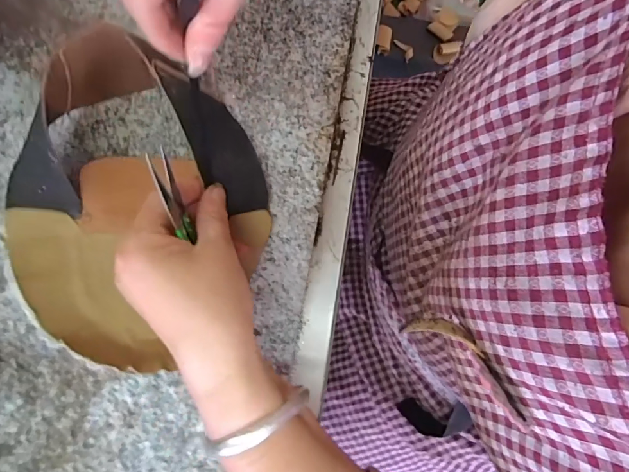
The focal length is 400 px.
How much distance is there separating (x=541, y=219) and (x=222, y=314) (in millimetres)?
154

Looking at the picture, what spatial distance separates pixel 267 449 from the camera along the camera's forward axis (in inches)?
8.18

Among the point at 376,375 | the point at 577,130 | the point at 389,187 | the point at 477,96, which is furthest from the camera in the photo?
the point at 376,375

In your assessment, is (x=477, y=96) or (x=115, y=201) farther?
(x=115, y=201)

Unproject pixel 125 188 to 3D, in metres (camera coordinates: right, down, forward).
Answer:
(-0.131, -0.034, 0.278)

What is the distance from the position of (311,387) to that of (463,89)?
0.756 feet

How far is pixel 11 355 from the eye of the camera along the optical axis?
284mm

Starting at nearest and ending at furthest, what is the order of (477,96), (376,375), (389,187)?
(477,96) → (389,187) → (376,375)

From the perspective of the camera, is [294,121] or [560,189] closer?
[560,189]

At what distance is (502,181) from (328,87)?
0.170m

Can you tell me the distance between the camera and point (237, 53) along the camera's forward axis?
0.304 meters

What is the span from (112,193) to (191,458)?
7.33 inches

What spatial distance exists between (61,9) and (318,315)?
12.34 inches

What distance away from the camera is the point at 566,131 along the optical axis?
156 millimetres

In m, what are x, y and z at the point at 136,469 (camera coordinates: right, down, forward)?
(-0.118, 0.153, 0.279)

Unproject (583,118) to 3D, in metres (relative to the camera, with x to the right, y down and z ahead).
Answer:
(0.103, -0.045, 0.152)

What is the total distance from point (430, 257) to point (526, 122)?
0.110 metres

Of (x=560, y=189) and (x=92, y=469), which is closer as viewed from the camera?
(x=560, y=189)

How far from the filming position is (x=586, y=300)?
0.145m

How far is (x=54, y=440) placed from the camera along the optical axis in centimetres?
28.0

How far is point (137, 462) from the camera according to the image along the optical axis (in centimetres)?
27.9

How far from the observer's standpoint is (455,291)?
209 mm

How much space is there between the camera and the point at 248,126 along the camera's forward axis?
299 millimetres
